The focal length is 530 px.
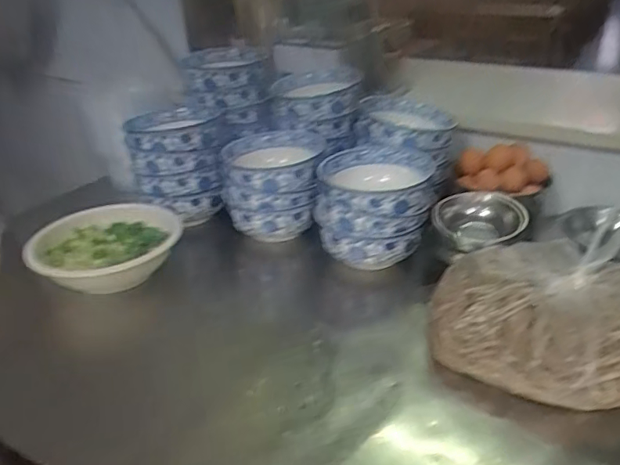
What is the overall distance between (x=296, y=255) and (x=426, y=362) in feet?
1.004

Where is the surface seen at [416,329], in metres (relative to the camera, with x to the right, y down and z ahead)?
(0.138, 0.126, 0.684)

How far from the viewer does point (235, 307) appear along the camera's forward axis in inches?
31.75

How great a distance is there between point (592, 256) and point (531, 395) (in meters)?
0.187

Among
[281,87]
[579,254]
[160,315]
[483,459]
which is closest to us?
[483,459]

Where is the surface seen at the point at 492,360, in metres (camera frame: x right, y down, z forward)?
(0.202, 0.142, 0.585)

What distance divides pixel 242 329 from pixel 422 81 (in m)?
0.658

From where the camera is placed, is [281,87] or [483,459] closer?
[483,459]

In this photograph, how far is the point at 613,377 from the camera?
54.6 cm

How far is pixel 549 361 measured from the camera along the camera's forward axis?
1.830 feet

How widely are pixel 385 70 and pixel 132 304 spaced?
0.607 metres

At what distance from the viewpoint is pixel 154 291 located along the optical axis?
79.6 cm

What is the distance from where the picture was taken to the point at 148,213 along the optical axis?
0.885m

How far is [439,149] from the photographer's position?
0.871 m

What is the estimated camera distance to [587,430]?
1.817 feet

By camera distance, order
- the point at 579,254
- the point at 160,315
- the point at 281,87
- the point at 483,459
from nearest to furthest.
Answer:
the point at 483,459 → the point at 579,254 → the point at 160,315 → the point at 281,87

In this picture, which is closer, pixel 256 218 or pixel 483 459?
pixel 483 459

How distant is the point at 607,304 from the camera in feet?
1.922

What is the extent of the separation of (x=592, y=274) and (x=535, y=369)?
0.141 meters

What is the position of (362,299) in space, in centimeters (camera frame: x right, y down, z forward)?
(7.6, 9.6, 76.4)

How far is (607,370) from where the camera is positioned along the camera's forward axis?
1.795 ft

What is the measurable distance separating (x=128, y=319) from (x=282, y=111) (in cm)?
42.5

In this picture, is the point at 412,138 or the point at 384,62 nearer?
the point at 412,138
